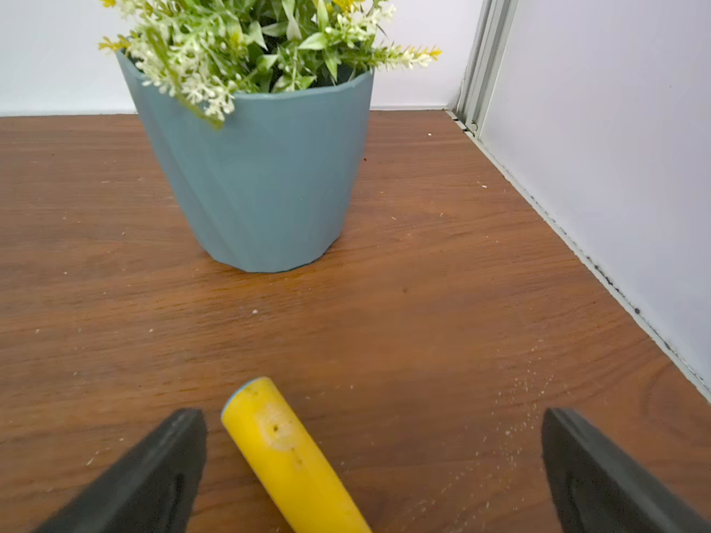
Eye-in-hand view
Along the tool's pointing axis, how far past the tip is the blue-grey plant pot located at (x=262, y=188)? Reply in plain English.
Along the gripper's pointing direction, the blue-grey plant pot located at (x=262, y=188) lies ahead of the fingertips by 11.7 centimetres.
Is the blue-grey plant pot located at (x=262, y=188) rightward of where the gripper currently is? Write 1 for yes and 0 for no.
0
